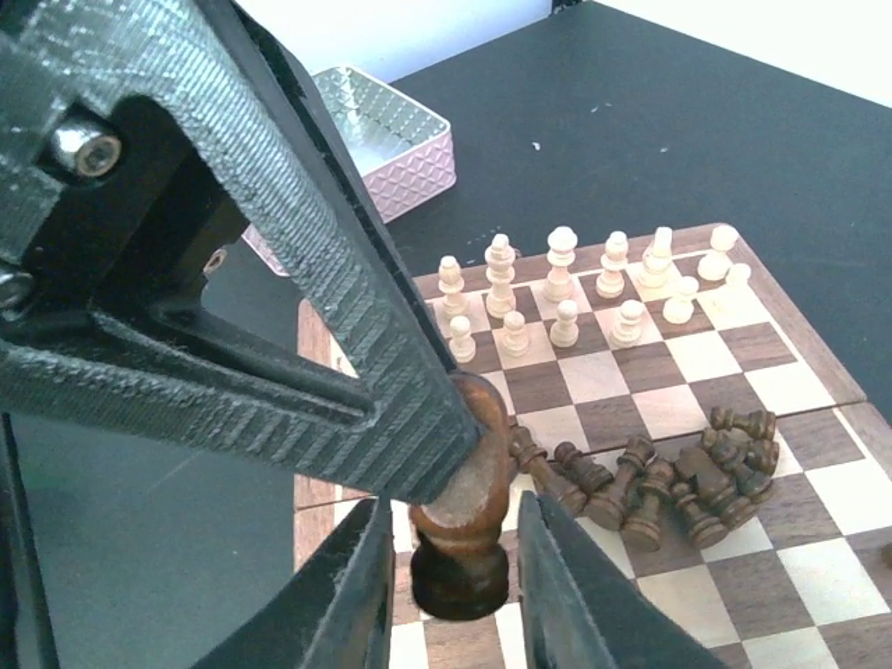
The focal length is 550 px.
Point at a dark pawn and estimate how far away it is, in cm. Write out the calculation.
Pixel: (590, 474)
Endpoints: (556, 447), (603, 486)
Size in pixels = sqrt((603 - 556)**2 + (486 - 447)**2) = 61 px
Real size ~ 2.8 cm
Distance = focal length * real size / size in pixels = 550 * 2.8 / 61 = 25.2 cm
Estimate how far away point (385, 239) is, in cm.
9.4
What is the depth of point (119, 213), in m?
0.075
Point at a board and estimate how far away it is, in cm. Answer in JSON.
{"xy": [795, 588], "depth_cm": 22.0}
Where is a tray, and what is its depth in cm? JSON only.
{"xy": [400, 166], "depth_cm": 40.4}
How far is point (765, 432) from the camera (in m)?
0.249
